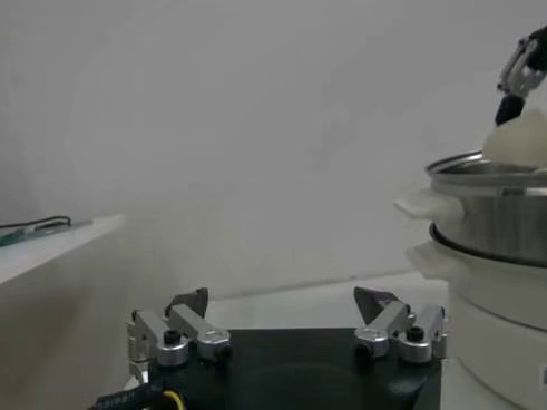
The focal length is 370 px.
<question>I need to know which is nearer the camera, the spot at (x=403, y=143) or the spot at (x=121, y=369).</question>
<answer>the spot at (x=403, y=143)</answer>
<question>Which one is more in the foreground, the spot at (x=450, y=362) or the spot at (x=3, y=51)?</question>
<answer>the spot at (x=450, y=362)</answer>
<question>camera to the spot at (x=110, y=293) distance pls</question>
<answer>758 millimetres</answer>
<question>Please compute the straight-line distance between the spot at (x=37, y=56) and the spot at (x=403, y=143).</question>
<answer>716 millimetres</answer>
<question>In three-dimensional space, how far apart are the spot at (x=450, y=362) and the spot at (x=3, y=51)?</question>
<answer>912 millimetres</answer>
<question>How far away does the spot at (x=312, y=22) sit from the point where this was shot?</question>
<answer>648 millimetres</answer>
